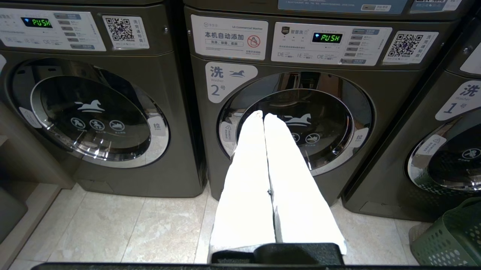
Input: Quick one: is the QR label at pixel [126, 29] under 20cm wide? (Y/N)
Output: Y
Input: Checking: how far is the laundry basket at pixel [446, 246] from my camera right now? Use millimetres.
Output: 950mm
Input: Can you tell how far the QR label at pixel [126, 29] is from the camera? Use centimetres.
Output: 63.3cm
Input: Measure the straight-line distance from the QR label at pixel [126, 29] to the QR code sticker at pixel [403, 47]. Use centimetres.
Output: 70.6cm
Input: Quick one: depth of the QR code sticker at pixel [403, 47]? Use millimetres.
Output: 619mm
